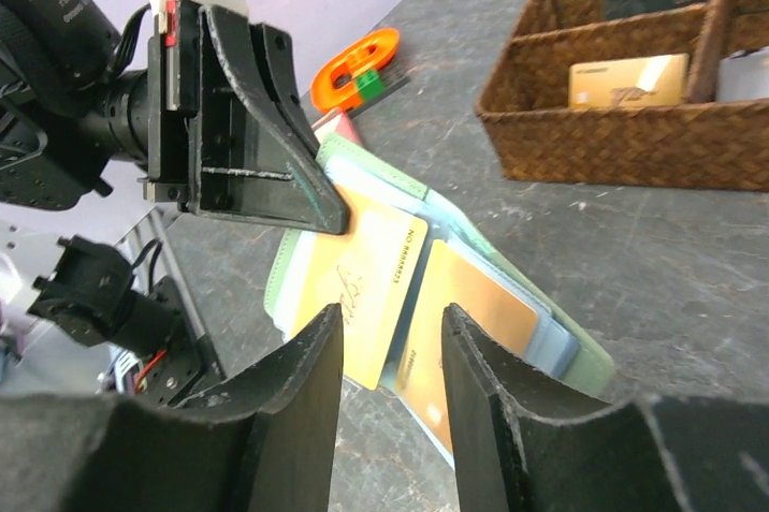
Which one's nearer to the gripper jaws — the basket seen at 765,145 or the tan card seen at 625,83? the basket
